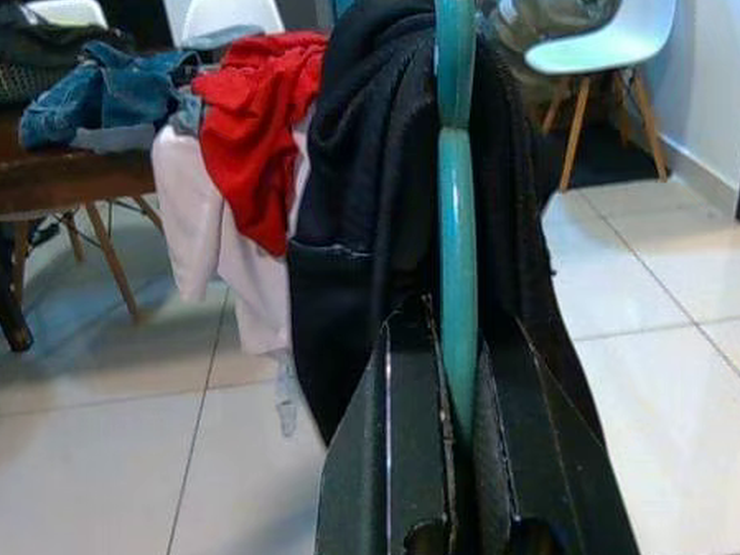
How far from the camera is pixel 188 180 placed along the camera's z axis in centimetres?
78.8

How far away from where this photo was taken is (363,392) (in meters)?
0.079

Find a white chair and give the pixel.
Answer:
(615, 48)

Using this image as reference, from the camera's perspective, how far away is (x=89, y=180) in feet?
2.820

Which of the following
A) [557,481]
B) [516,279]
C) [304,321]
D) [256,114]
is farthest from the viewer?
[256,114]

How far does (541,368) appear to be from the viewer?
8.2 centimetres

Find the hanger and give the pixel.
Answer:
(447,88)

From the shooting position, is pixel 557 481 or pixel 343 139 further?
pixel 343 139

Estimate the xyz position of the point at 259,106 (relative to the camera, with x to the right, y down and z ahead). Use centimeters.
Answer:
(-12.3, -19.2, 73.9)

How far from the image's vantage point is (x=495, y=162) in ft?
0.323

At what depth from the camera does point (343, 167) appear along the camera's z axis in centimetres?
11.9

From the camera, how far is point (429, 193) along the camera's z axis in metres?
0.103

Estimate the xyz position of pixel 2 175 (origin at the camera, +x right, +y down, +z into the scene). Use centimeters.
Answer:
(-46.4, -13.0, 84.8)

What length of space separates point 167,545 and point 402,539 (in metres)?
1.268

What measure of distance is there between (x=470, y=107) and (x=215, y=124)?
0.703 meters

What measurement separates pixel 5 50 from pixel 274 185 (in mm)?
552

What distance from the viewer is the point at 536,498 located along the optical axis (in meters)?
0.068

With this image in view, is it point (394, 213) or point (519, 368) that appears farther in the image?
point (394, 213)
